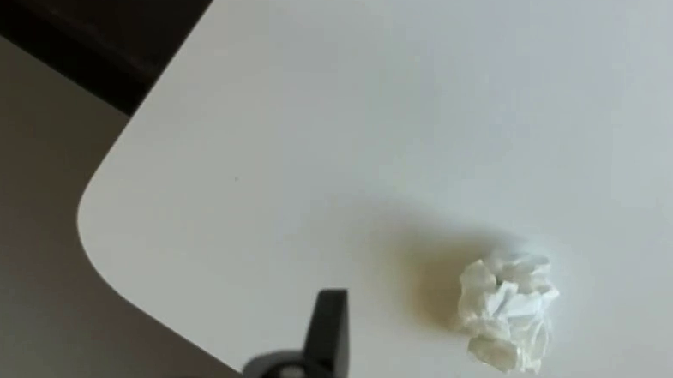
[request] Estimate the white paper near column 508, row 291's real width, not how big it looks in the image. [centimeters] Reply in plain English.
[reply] About 3.3cm across.
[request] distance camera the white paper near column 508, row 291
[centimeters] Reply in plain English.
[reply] I'd estimate 22.8cm.
